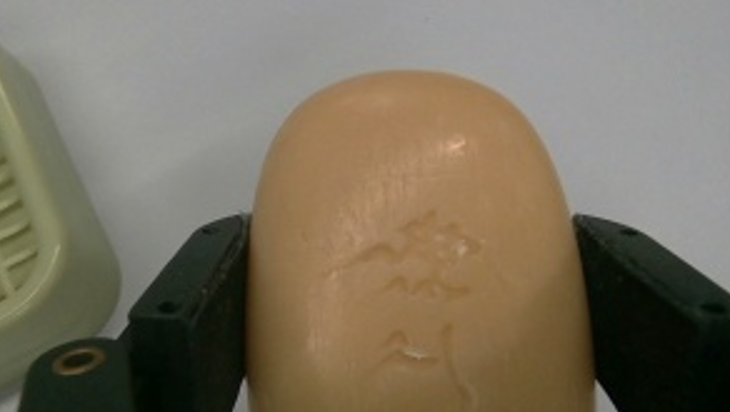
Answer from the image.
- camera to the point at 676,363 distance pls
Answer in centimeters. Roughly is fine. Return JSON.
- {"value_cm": 7}
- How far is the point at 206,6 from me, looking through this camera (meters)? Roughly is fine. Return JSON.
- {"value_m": 0.22}
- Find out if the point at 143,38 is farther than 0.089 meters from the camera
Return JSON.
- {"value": true}
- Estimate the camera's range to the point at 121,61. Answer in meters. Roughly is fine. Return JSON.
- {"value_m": 0.21}
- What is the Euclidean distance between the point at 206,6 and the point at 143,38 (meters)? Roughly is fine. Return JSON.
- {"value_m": 0.03}
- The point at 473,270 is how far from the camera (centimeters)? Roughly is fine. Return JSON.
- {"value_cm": 8}
